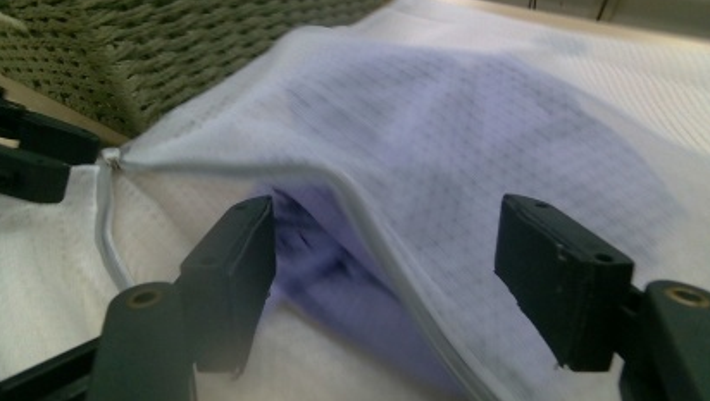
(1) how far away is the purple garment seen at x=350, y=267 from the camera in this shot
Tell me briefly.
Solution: It's 18.0 centimetres away.
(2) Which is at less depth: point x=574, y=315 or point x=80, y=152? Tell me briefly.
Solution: Point x=574, y=315 is the nearer one.
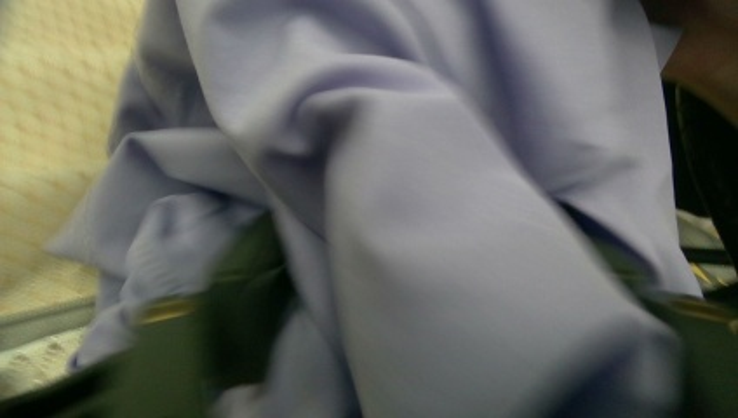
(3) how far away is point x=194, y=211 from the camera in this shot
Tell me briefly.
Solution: It's 9.7 centimetres away.
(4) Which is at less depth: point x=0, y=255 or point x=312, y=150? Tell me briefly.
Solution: Point x=312, y=150 is the nearer one.
